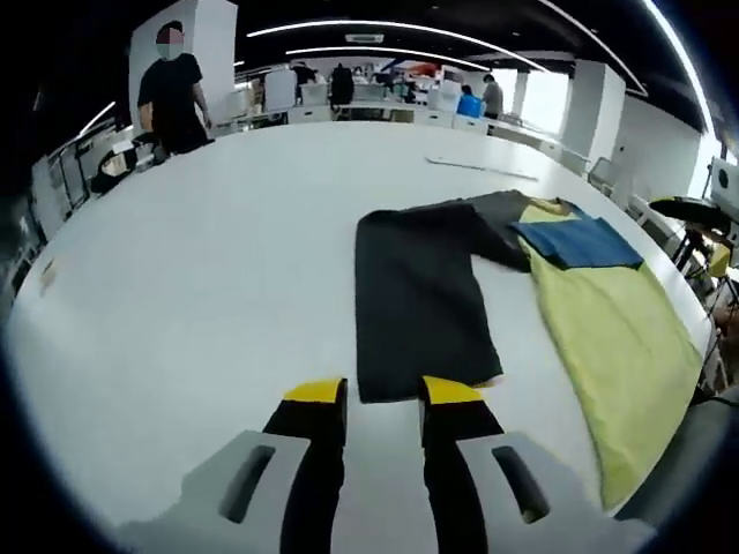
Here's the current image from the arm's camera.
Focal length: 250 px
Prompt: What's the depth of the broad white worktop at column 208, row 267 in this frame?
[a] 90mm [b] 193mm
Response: b

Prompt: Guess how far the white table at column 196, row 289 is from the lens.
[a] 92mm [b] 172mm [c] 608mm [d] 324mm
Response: b

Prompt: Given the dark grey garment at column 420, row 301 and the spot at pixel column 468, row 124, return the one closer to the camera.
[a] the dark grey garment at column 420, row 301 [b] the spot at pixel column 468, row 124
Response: a

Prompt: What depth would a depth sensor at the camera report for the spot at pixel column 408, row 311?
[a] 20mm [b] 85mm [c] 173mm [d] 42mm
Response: c

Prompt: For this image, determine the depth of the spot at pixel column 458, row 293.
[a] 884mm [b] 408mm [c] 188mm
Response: c

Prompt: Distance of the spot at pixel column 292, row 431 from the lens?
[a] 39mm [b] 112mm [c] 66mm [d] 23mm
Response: c

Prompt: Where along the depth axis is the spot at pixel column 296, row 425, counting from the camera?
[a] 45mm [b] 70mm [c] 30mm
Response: b

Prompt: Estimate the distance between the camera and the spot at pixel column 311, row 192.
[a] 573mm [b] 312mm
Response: b

